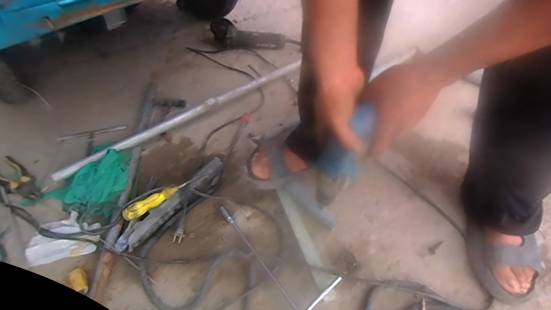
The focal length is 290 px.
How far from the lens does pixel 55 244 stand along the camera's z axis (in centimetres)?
61.6

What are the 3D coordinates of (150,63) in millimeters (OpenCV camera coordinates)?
(-465, -340, 1090)

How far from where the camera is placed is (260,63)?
109.2cm

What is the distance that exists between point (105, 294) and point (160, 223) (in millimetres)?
159

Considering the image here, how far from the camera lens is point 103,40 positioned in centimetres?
110.5

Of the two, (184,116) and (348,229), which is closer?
(348,229)

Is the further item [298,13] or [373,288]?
[298,13]

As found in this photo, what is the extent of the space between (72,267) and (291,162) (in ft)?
1.632

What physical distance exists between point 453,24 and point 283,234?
1.529 m

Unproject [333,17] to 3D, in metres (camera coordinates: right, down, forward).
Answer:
(0.072, -0.172, 0.369)

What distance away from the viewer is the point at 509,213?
1.911ft

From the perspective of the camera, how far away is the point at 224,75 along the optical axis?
1.035 m

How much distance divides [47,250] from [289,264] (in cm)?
50.0

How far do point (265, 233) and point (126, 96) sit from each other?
2.187 feet

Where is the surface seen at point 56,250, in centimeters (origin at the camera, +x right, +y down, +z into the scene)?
(-45.6, 19.9, 61.2)

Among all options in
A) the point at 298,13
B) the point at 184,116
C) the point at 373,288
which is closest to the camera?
the point at 373,288

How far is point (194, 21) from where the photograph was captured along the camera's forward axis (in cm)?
133.8

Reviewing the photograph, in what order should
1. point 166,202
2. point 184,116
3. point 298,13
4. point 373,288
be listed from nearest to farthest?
point 373,288, point 166,202, point 184,116, point 298,13

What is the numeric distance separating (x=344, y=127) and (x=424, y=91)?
0.378 feet

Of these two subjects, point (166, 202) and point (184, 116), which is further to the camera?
point (184, 116)

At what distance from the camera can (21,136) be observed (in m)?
0.819

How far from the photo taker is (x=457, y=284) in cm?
58.1

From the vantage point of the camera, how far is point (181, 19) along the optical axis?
1387mm
